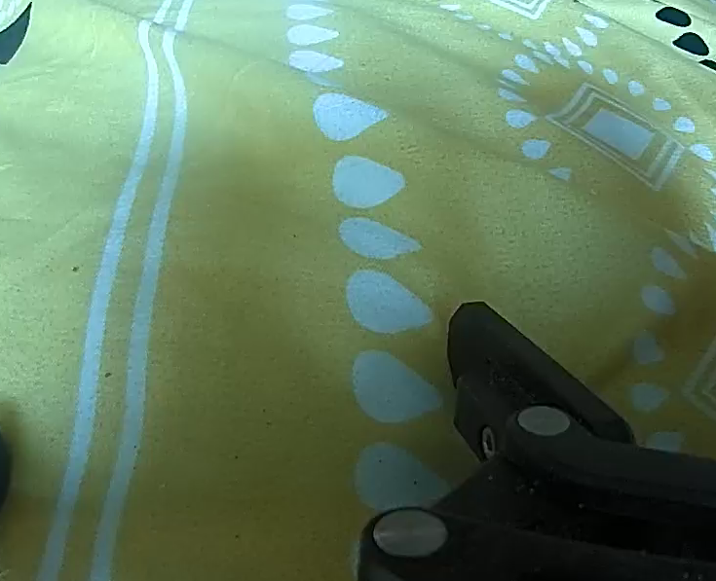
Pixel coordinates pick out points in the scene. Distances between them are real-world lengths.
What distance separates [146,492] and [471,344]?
0.241 ft

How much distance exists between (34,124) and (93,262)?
0.102m

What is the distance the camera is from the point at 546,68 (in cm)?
21.9

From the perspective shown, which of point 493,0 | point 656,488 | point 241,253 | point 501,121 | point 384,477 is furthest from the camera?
point 493,0

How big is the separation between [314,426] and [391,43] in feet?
0.555

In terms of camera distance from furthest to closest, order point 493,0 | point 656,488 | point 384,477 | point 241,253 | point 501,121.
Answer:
point 493,0 → point 501,121 → point 241,253 → point 384,477 → point 656,488

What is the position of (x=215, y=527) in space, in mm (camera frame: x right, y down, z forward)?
(-27, 48, 112)

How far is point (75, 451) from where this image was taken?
122mm

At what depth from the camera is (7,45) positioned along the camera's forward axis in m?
0.283

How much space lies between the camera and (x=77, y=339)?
0.142m

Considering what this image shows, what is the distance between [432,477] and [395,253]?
6.1 cm

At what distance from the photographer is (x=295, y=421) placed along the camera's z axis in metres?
0.128

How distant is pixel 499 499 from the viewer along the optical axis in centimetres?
8.0

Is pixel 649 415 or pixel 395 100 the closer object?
pixel 649 415

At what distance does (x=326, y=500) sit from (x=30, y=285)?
104 mm

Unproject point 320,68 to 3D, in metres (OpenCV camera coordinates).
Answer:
(-0.013, -0.085, 0.221)

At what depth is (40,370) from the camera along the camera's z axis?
13.5cm

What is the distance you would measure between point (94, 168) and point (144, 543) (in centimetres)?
13.4

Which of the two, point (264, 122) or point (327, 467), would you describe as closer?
point (327, 467)

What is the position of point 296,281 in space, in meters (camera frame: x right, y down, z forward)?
(-0.015, -0.002, 0.152)

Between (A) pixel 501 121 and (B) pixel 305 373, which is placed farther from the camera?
(A) pixel 501 121

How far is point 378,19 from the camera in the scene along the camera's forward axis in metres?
0.248

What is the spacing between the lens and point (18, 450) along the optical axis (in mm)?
121
